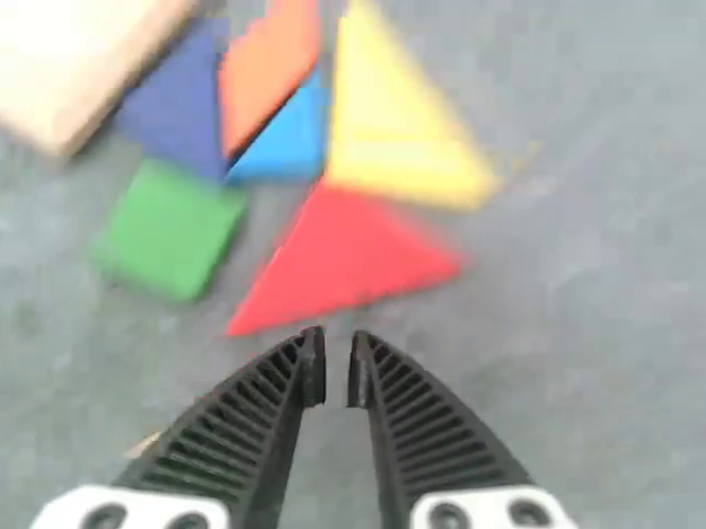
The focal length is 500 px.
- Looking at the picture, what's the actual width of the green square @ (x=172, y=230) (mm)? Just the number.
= 37
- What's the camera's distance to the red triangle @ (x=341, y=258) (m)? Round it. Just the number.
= 0.18
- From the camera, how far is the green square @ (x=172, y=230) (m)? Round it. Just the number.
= 0.16
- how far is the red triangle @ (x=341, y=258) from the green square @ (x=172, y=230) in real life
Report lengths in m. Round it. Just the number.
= 0.06
